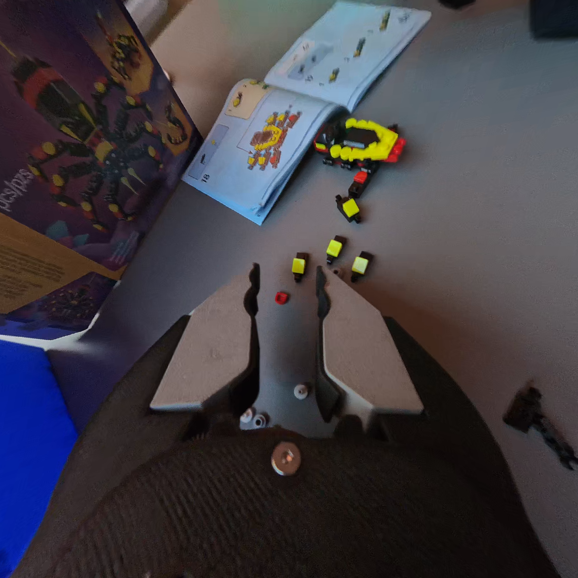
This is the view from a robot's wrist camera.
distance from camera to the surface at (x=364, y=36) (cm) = 23.5
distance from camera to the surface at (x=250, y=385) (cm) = 7.2
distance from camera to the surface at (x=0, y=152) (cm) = 12.3
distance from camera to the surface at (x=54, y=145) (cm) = 14.0
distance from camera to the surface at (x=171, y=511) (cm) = 4.3
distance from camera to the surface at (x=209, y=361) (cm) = 7.5
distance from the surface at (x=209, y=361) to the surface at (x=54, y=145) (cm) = 16.6
